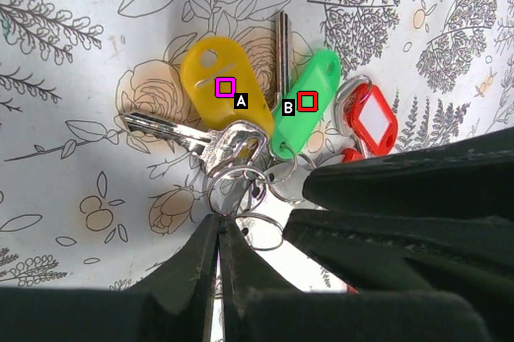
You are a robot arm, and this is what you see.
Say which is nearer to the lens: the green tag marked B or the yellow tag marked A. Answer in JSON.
{"value": "yellow tag"}
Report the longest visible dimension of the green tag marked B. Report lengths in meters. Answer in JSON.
{"value_m": 0.048}
